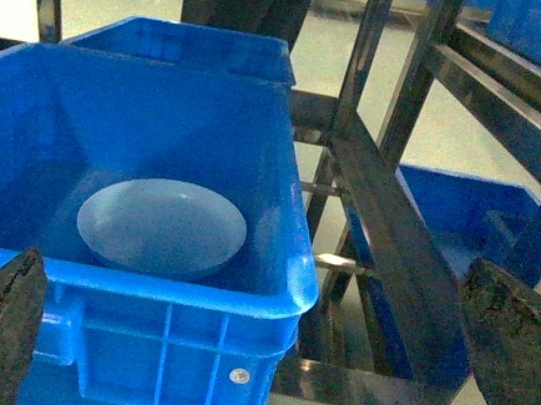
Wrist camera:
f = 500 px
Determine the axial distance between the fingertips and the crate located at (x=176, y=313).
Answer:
89 mm or so.
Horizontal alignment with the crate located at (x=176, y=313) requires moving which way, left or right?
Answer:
Left, no doubt.
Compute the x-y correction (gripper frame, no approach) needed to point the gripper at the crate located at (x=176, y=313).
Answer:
You'd move 24 mm to the left and 111 mm down.
